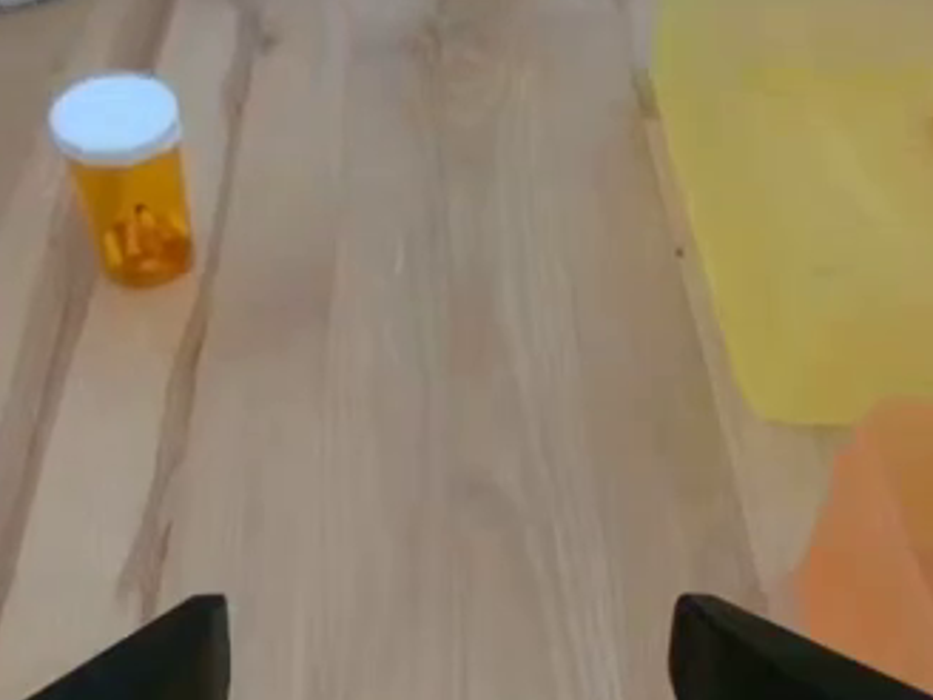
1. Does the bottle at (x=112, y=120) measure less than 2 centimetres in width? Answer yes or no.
No.
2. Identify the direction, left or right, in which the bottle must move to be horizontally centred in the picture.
Right.
